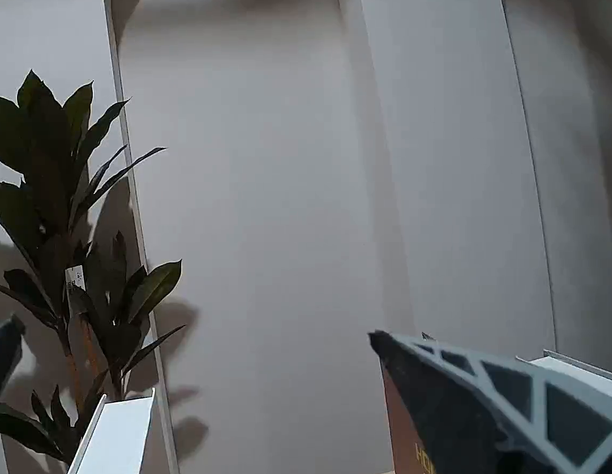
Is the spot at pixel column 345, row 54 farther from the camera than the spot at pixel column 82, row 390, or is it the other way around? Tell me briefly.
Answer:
The spot at pixel column 345, row 54 is farther.
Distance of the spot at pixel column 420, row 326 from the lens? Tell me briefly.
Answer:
5.5ft.
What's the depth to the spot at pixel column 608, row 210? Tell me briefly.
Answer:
It's about 6.8ft away.
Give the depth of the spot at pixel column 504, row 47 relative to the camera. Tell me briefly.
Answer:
Looks like 5.7ft.
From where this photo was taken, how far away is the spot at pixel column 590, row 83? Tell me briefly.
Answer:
The depth is 6.7ft.
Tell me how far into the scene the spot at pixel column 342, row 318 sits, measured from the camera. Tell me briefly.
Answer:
It's roughly 6.0ft from the lens.
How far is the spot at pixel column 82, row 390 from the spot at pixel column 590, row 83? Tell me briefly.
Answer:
Around 6.9ft.
